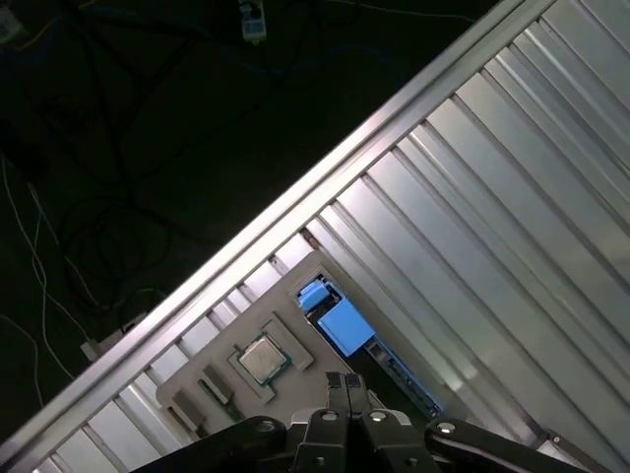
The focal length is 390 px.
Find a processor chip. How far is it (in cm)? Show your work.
Position in the image: (263, 360)
Opposite edges: (249, 345), (276, 373)
Apparent span = √((276 - 249)² + (373 - 345)²) = 39 px
Physical span ≈ 3.5 cm
Distance from the camera = focal length × physical span / apparent span = 390 × 3.5 / 39 = 35.0 cm
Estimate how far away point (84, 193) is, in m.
1.209
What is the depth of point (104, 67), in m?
1.214
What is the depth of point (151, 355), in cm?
37.1
